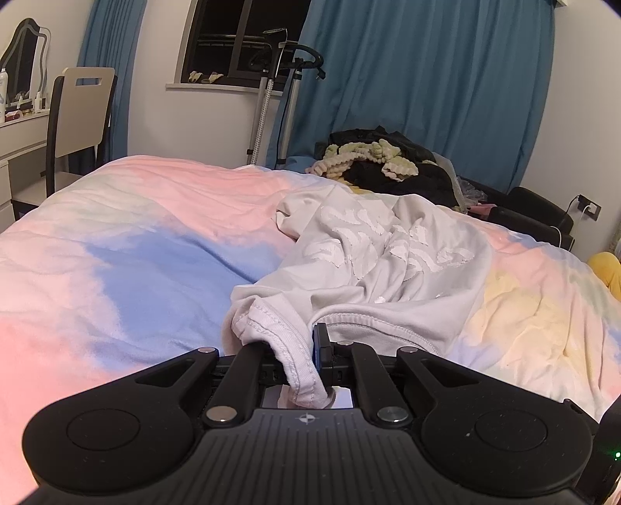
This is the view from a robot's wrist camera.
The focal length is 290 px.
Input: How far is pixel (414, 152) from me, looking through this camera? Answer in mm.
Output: 1265 mm
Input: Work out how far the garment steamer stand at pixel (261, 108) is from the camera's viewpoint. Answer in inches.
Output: 46.6 in
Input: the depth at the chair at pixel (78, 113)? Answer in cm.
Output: 71.8 cm
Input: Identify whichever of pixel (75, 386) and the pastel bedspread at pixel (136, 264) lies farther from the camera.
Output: the pastel bedspread at pixel (136, 264)
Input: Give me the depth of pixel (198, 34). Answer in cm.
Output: 128.3 cm
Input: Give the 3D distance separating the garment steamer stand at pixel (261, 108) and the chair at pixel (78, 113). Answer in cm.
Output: 80.4 cm
